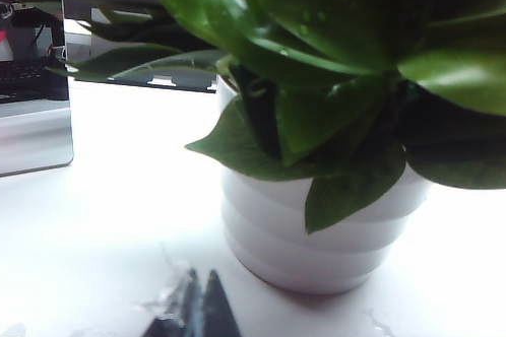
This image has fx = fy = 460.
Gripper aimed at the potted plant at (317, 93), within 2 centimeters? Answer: No.
